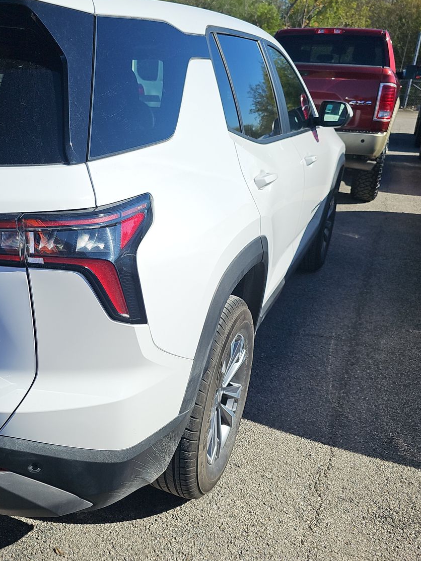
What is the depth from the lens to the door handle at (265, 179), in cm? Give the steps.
Edges: (255, 185), (276, 173)
True span parallel to the image plane ~ 8.0 cm
Apparent span = sqrt((276 - 255)**2 + (185 - 173)**2) = 24 px
Focal length ~ 540 px
Depth = focal length * true span / apparent span = 540 * 8.0 / 24 = 180.0 cm
